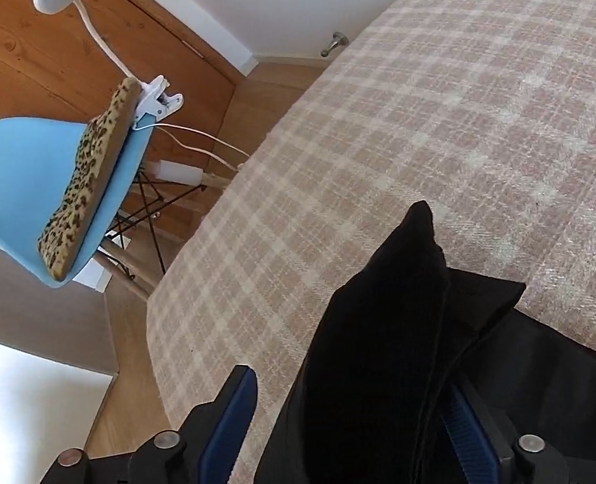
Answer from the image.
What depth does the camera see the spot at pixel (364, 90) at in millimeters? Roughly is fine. Around 287 millimetres
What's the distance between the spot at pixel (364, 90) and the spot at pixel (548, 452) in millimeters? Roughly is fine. Around 296 millimetres
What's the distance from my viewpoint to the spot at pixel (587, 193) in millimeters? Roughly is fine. Around 131 millimetres
